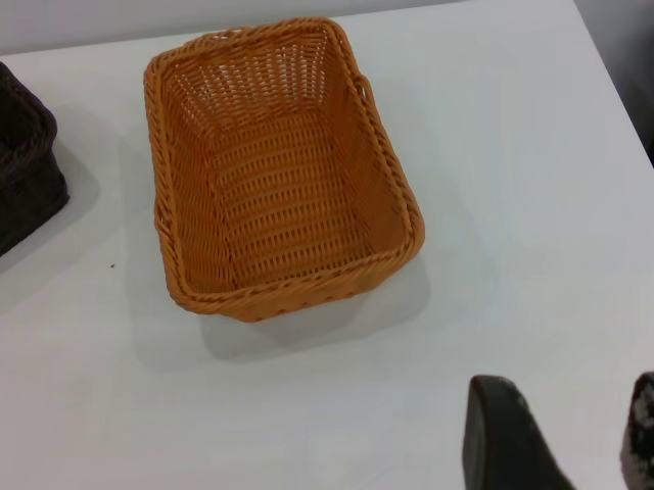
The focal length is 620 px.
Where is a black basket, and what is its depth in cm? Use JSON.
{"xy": [26, 164], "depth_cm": 53.2}
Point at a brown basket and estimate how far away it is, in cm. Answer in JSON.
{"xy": [277, 168], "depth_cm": 60.0}
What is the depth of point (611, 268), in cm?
52.1
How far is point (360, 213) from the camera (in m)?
0.559
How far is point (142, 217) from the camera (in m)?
0.589
